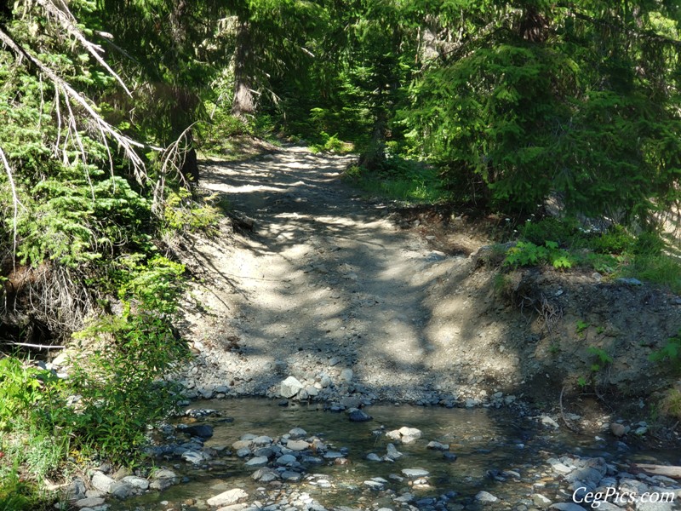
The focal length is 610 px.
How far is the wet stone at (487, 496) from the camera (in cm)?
584.0
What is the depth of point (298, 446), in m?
7.008
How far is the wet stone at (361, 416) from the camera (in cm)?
812.5
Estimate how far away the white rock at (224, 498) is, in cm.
568.8
